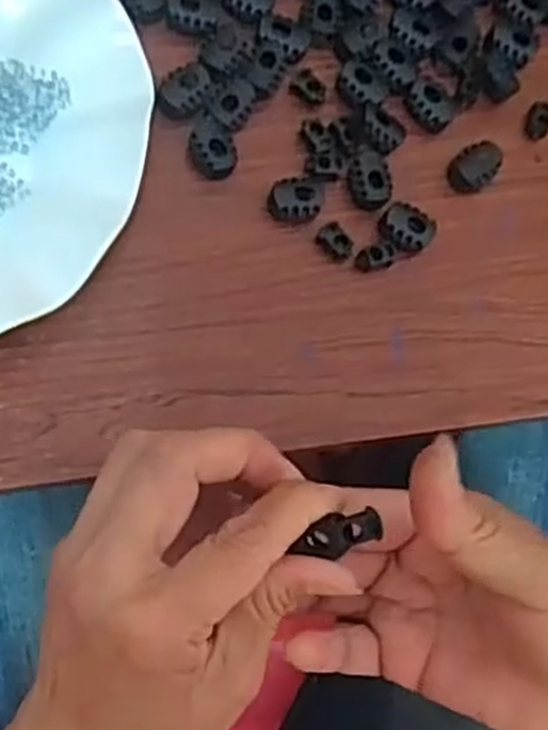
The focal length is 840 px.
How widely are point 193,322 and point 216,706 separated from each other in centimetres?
15.3

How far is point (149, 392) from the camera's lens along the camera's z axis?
0.326 metres

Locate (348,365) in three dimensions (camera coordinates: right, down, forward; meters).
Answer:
(0.029, 0.002, 0.353)

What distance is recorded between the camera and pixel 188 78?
0.360 m

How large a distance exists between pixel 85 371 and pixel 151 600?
12.6cm

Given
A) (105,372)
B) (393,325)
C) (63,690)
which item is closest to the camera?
(63,690)

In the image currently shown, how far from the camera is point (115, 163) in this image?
32.9 centimetres

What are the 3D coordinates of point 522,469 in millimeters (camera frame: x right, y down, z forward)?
(129, 57, 456)

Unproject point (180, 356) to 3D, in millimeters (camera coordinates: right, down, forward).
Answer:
(-37, -3, 334)

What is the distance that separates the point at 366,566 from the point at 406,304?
118 mm

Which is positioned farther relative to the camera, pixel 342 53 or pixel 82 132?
pixel 342 53

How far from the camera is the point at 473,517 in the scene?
255 mm

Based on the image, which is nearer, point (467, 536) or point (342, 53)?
point (467, 536)

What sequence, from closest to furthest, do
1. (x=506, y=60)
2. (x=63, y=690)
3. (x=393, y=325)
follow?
(x=63, y=690)
(x=393, y=325)
(x=506, y=60)

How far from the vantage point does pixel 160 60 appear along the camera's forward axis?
359 mm

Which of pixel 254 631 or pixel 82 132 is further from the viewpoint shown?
pixel 82 132

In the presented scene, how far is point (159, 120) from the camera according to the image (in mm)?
358

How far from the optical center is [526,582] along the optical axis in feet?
0.836

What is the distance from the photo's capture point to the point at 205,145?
0.352 meters

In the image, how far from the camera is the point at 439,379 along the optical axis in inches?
14.24

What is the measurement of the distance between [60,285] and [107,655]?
14.3cm

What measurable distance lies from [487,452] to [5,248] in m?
0.275

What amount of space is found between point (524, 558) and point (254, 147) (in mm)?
203
